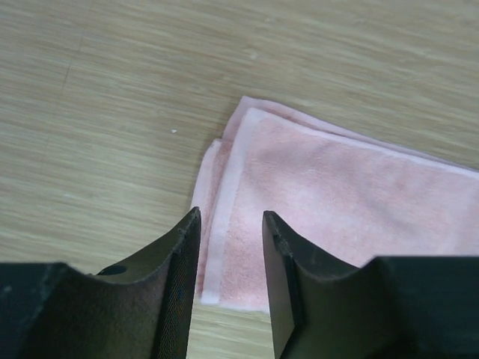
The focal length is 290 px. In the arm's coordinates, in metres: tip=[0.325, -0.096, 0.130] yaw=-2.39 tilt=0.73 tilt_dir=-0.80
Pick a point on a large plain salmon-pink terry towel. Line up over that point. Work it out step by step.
Large plain salmon-pink terry towel: pixel (364, 197)
Where the gripper would land: (237, 180)
Offset right in the picture: about 0.122 m
Offset up in the picture: about -0.018 m
Picture right, in the arm's axes = (cos(yaw), sin(yaw)) = (cos(-2.39), sin(-2.39)) = (-0.731, -0.683)
Picture up, in the arm's axes = (-sin(yaw), cos(yaw)) = (0.683, -0.731)
Move = offset right * picture right + offset up * picture up = 0.122 * (-0.731, -0.683) + (-0.018) * (0.683, -0.731) = (-0.101, -0.070) m
New position = tip + move = (0.325, -0.096) + (-0.101, -0.070) = (0.224, -0.166) m
Distance to move = sqrt((-0.101)^2 + (-0.070)^2) = 0.123 m
Lined up before moving (within 0.02 m)? 0.123 >= 0.02, so no
